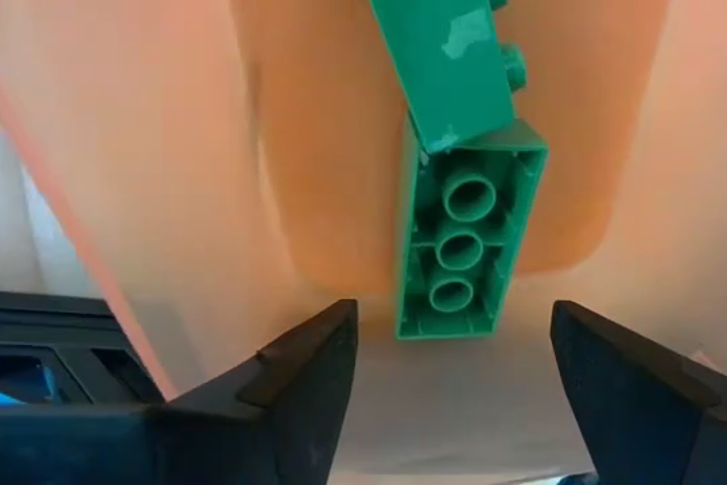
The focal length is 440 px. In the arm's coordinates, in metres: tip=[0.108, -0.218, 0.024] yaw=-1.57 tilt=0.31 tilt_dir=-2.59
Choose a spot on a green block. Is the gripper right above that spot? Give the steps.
Green block: at (448, 303)
Going straight down, the gripper lands at: (458, 307)
Gap right in the image ≈ -0.003 m
Gap up in the image ≈ 0.001 m
Image right, in the arm's axes = (cos(yaw), sin(yaw)) = (cos(-1.57), sin(-1.57)) = (0.001, -1.000)
Image up, in the arm's axes = (-sin(yaw), cos(yaw)) = (1.000, 0.001)
Move = gap right × image right + gap up × image up = -0.003 × (0.001, -1.000) + 0.001 × (1.000, 0.001) = (0.001, 0.003) m
Target = tip + move = (0.108, -0.218) + (0.001, 0.003) = (0.109, -0.215) m
Length of the move = √(0.001² + 0.003²) = 0.003 m
Lined up (within 0.02 m)? 0.003 < 0.02, so yes
